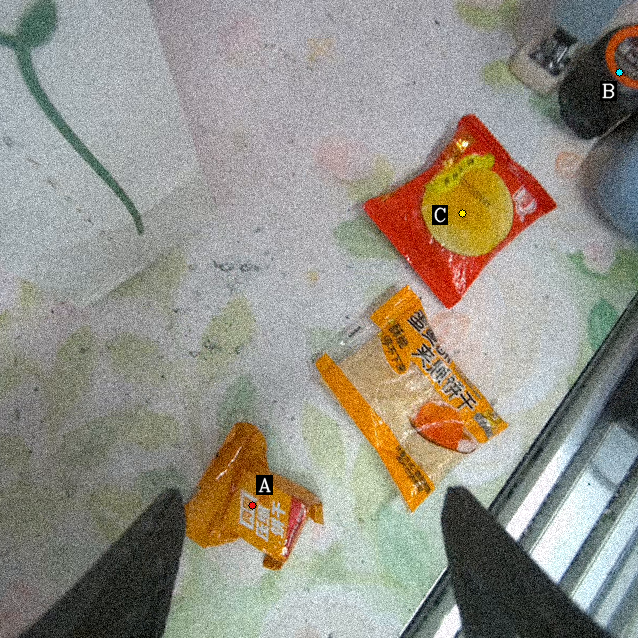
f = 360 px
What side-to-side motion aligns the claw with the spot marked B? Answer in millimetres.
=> It comes to 205 mm right.
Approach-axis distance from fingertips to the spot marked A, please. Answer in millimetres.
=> It's 70 mm.
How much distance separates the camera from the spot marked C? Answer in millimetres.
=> Close to 235 mm.
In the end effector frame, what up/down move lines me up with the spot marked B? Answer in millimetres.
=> Roughly 111 mm up.
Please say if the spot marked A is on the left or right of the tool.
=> Easy: left.
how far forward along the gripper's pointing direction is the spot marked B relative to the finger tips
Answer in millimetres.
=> 213 mm more.
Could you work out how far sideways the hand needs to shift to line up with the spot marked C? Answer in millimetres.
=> 99 mm right, approximately.
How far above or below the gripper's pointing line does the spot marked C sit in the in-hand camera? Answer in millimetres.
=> 34 mm up in the wrist view.
